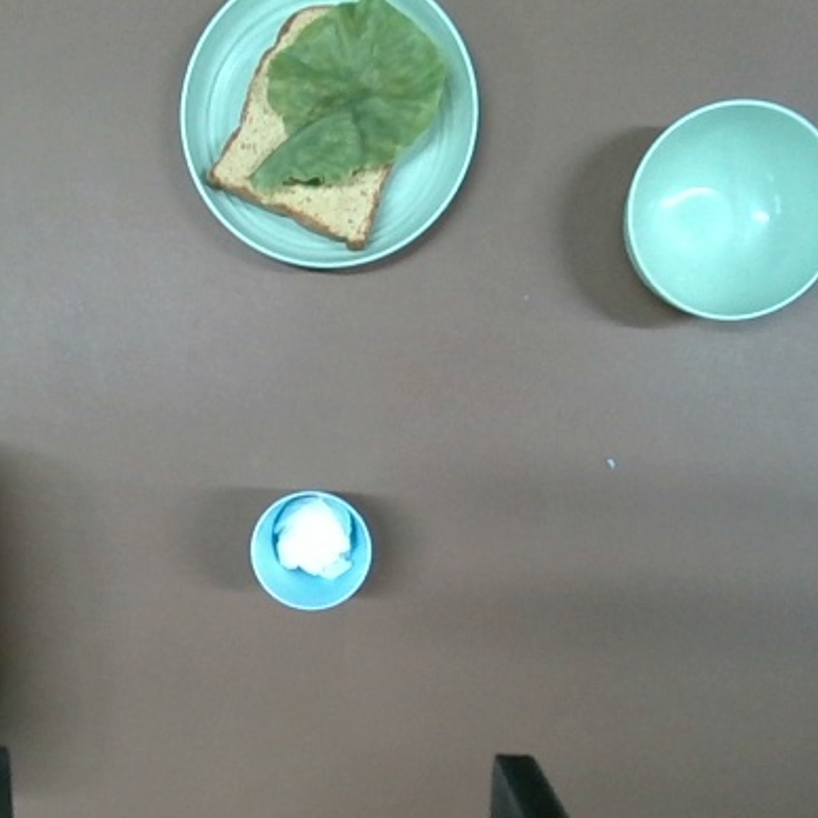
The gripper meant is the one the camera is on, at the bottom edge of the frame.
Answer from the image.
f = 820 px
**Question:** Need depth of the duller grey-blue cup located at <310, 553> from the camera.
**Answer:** Around 567 mm.

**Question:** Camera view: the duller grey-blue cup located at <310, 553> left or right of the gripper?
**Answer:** Right.

